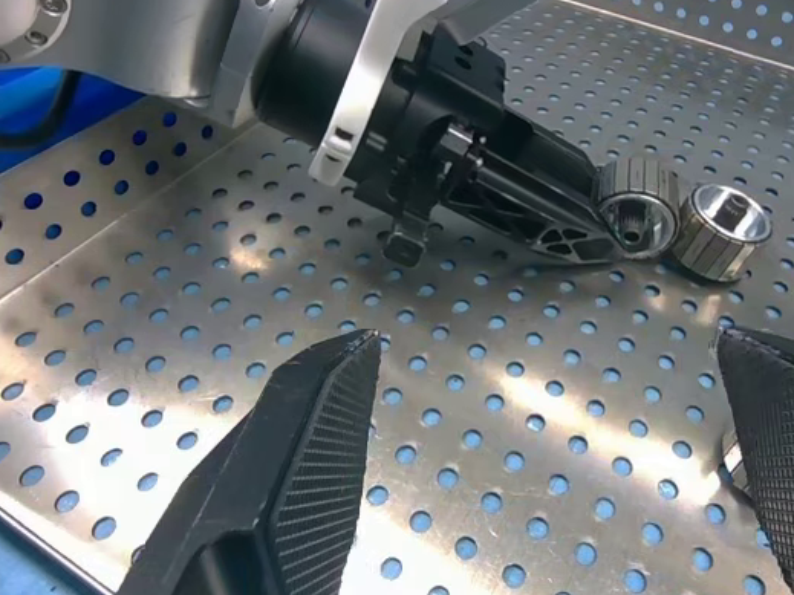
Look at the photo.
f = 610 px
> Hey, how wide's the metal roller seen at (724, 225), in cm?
Somewhere near 3.2cm.
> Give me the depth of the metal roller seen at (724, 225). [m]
The depth is 0.242m.
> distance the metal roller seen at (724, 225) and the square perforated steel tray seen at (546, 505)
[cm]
Best guess: 13.2cm.
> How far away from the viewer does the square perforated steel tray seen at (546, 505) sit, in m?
I'd say 0.185m.
